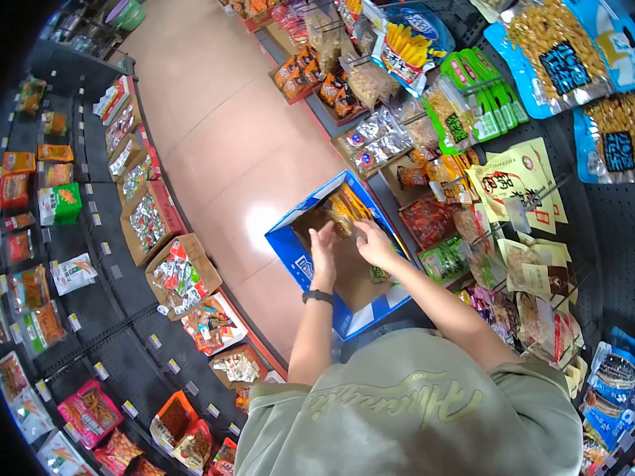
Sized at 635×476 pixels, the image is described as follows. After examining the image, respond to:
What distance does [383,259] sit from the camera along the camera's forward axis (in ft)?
1.396

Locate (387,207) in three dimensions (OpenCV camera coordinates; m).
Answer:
(0.297, -0.134, 1.006)

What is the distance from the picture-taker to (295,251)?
0.569 m

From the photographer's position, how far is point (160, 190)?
1.055 m

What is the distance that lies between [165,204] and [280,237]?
875 mm

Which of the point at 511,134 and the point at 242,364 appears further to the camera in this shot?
the point at 242,364

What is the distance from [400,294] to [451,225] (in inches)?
22.74

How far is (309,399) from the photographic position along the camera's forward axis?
25.1 centimetres

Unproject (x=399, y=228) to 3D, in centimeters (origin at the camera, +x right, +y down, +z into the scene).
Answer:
(36.5, -4.5, 104.2)

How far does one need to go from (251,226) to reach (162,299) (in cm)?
68.0

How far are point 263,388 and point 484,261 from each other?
31.24 inches

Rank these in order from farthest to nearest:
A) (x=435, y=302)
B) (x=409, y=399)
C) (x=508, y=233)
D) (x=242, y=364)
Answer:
(x=242, y=364)
(x=508, y=233)
(x=435, y=302)
(x=409, y=399)

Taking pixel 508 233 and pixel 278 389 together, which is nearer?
pixel 278 389

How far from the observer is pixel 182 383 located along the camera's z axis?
93.4 cm

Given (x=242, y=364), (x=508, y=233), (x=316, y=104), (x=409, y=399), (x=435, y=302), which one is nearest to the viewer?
(x=409, y=399)

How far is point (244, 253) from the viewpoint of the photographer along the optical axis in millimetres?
1384

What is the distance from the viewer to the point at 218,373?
1.146 metres

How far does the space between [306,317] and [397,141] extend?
2.651 feet

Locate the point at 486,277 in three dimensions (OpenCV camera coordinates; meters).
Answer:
(0.600, 0.140, 0.712)

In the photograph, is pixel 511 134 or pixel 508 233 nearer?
pixel 511 134

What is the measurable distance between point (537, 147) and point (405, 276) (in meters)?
0.353

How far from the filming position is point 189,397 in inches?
36.34

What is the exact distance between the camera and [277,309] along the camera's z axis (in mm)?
1336
